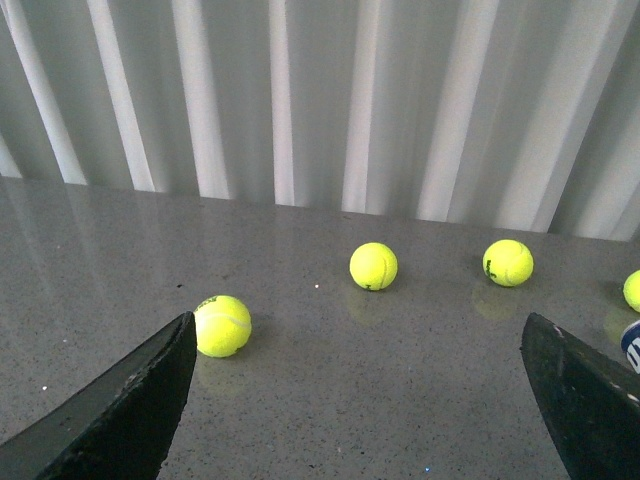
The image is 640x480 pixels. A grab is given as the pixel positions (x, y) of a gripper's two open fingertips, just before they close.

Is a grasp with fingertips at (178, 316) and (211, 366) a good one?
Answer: No

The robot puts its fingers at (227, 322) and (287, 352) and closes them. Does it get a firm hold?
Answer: No

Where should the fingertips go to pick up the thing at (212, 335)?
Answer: [[190, 333], [260, 324]]

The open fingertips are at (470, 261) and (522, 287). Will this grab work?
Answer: No

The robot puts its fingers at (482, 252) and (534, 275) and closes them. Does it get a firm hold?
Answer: Yes

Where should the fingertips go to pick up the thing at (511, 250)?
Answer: [[480, 253], [532, 277]]

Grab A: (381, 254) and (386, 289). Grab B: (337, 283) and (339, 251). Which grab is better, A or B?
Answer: A

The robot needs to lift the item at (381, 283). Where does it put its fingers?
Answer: [[343, 266], [403, 269]]

